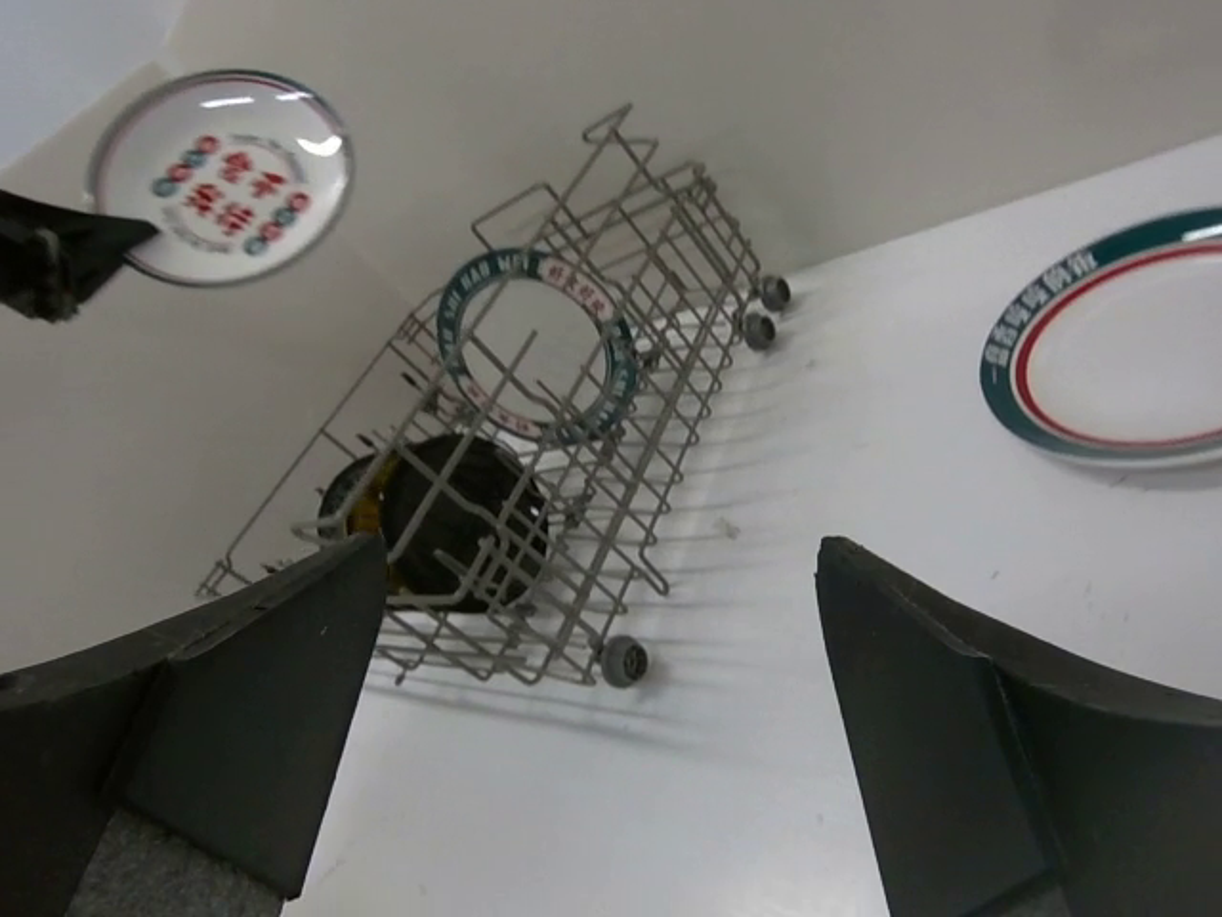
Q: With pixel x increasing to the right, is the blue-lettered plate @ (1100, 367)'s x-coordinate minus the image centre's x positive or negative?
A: positive
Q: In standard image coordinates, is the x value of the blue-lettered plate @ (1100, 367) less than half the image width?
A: no
